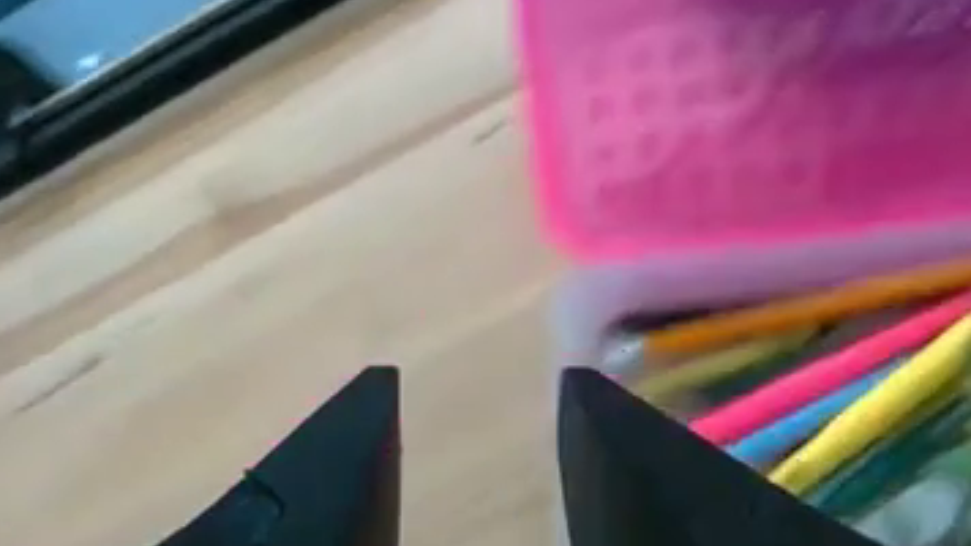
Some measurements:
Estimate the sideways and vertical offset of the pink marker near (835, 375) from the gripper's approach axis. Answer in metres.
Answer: 0.125 metres right, then 0.075 metres down
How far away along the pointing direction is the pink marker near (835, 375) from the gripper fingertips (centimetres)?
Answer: 15.6 centimetres
